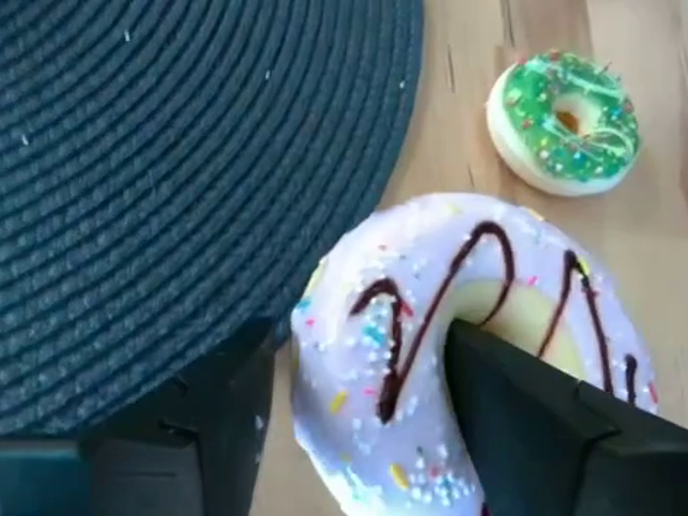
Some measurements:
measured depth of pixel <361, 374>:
8.6 centimetres
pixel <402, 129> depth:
14.5 centimetres
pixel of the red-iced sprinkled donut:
Not visible
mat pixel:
<119, 199>
